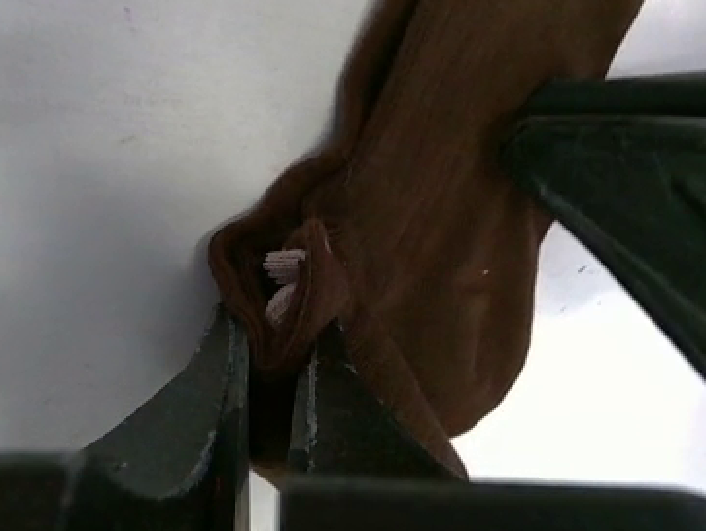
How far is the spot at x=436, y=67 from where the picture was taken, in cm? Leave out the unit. 15.9
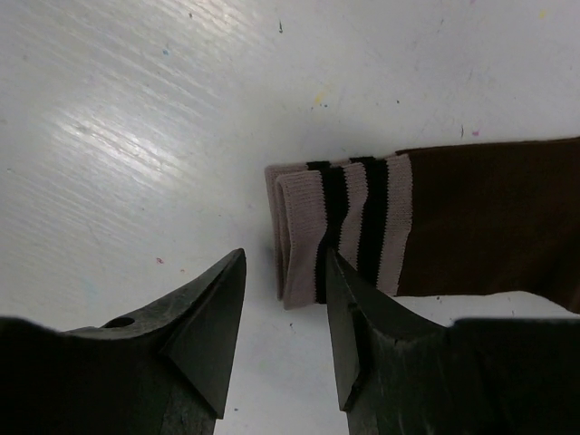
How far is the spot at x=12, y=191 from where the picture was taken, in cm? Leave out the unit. 15.4
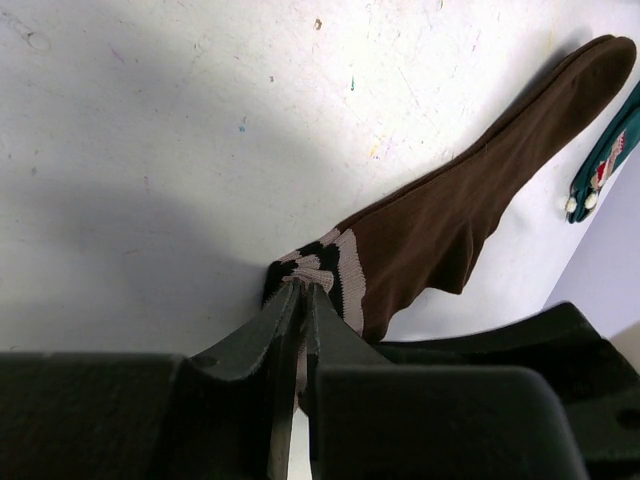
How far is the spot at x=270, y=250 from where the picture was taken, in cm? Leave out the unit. 14.7
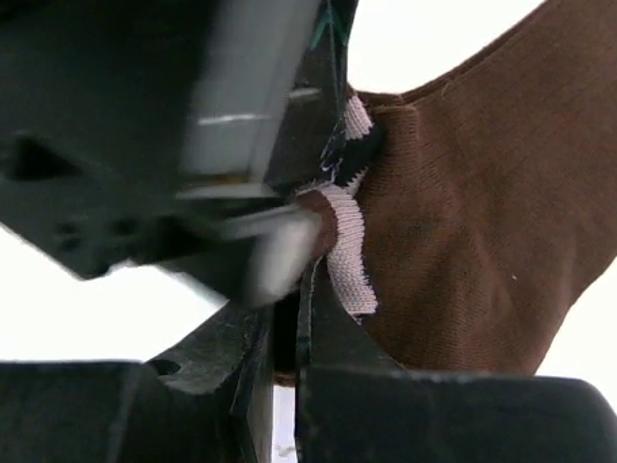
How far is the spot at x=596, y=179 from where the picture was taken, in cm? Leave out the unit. 17.0
